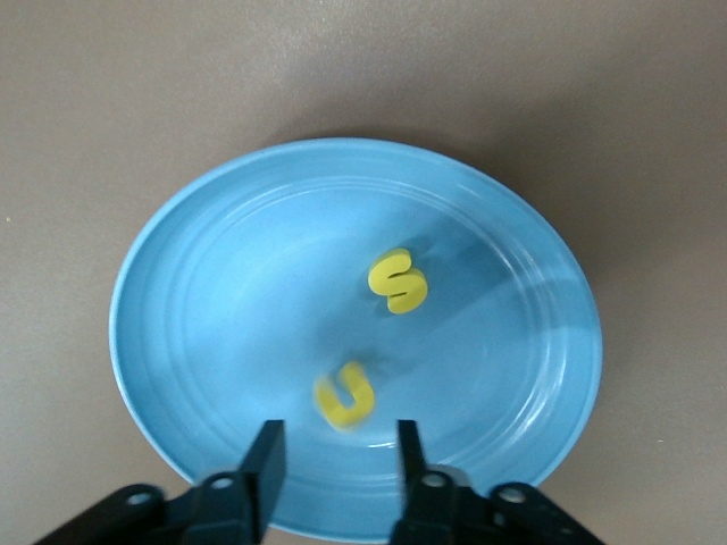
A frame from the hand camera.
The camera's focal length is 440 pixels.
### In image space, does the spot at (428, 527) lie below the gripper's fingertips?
Yes.

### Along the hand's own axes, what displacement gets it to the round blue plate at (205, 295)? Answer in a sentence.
That's 2.2 inches left, 2.1 inches up and 0.9 inches forward.

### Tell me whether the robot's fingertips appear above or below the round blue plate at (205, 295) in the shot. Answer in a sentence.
The robot's fingertips appear below the round blue plate at (205, 295) in the shot.

